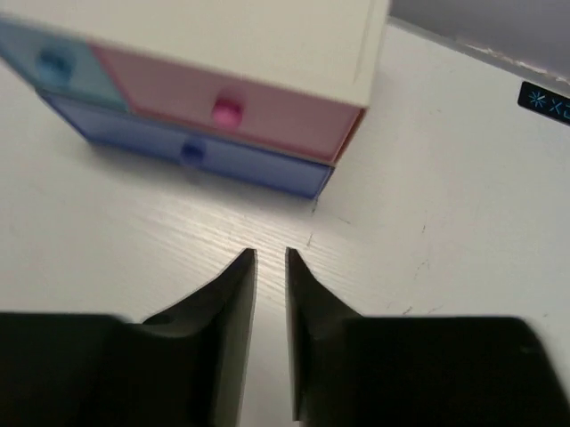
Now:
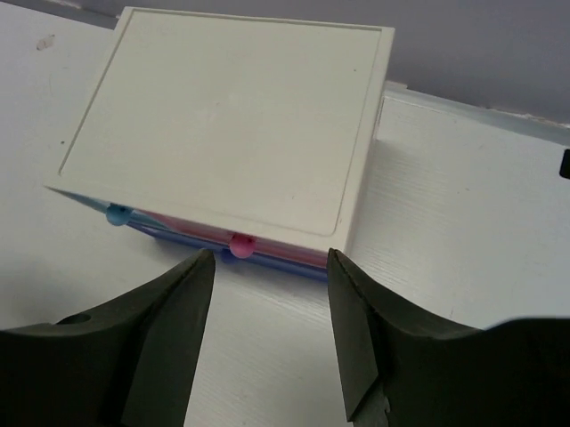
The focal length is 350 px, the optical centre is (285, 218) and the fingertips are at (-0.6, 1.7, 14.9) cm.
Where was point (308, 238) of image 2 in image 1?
[325, 85]
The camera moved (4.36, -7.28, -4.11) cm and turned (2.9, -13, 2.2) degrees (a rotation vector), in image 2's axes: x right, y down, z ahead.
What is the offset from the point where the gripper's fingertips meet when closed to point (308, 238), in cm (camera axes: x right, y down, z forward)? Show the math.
Match in image 1: (325, 85)
Lens distortion: small
With the camera's turn undone = (325, 85) rotated by (-2.9, 13, -2.2) degrees = (402, 96)
Shift in y = 96 - 238 = -142 px
Pixels from centre = 96 - 218 = -122 px
Depth = (focal length × move down - pixels from centre × move ahead) / shift = (350 × (-7.28) - (-122) × (-4.11)) / (-142) = (-2548 - 501.42) / (-142) = -3049.42 / (-142) = 21.5 cm
Right of the camera = (x - centre x) × depth / focal length = (308 - 285) × 21.5 / 350 = 1.4 cm
Down from the camera = (y - centre y) × depth / focal length = (238 - 218) × 21.5 / 350 = 1.2 cm
From the fingertips = (right, down, depth) - fingertips = (1.4, 1.2, 21.5) - (-0.6, 1.7, 14.9) = (2.0, -0.5, 6.6) cm
Is that point where the fingertips would close? no
